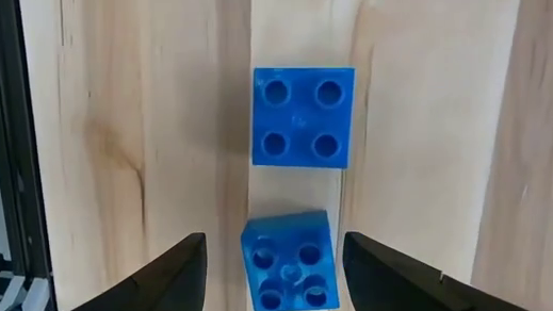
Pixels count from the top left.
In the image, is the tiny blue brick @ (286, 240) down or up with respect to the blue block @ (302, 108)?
down
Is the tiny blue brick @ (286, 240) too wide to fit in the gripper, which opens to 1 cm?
yes
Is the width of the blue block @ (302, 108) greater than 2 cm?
yes
